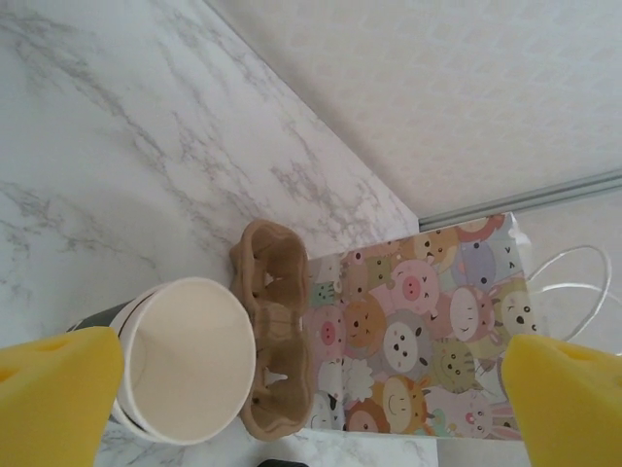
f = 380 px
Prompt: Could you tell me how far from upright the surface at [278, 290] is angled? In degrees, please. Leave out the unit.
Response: 24

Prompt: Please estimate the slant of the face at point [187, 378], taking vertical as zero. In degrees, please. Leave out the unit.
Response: 2

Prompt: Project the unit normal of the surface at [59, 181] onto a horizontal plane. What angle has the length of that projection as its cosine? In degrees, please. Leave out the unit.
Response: 90

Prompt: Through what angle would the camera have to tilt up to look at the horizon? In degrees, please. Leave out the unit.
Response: 33

